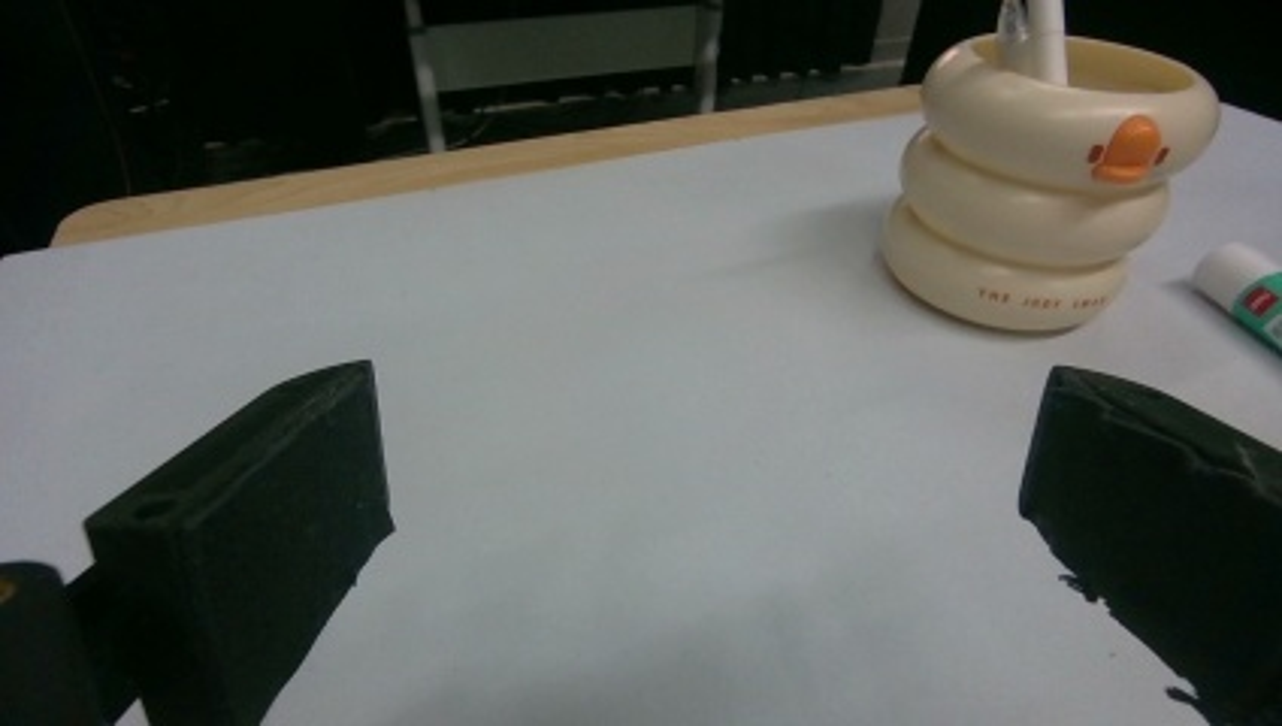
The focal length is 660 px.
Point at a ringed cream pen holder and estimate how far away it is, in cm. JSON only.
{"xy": [1038, 161], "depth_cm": 23.1}
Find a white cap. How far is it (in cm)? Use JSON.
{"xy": [1235, 264], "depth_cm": 29.1}
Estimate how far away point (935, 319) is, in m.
0.288
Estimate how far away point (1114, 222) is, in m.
0.242
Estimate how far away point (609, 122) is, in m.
2.074
